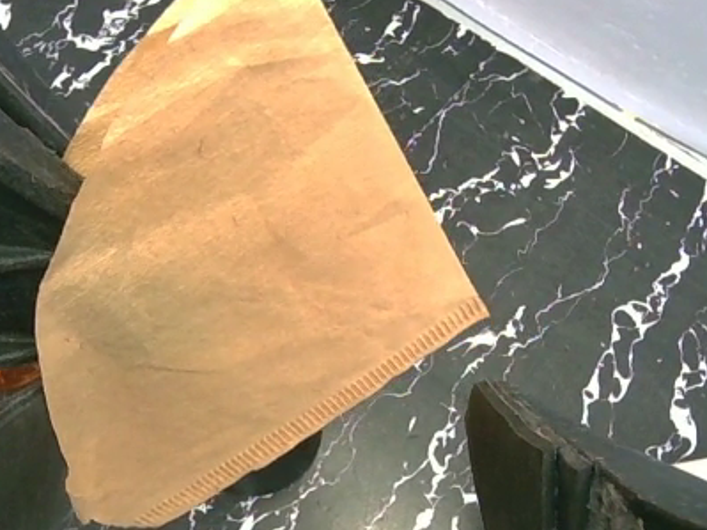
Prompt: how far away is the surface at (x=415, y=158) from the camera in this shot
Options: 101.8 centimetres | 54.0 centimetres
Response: 54.0 centimetres

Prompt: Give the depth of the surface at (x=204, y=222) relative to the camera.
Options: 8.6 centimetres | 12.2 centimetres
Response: 12.2 centimetres

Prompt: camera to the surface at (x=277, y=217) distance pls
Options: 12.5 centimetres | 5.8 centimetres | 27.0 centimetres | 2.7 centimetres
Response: 12.5 centimetres

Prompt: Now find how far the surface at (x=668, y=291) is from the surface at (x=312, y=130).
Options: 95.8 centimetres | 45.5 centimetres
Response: 45.5 centimetres

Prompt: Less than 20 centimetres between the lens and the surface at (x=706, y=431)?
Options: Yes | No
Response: No

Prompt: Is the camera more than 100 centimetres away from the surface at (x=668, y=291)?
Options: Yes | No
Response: No

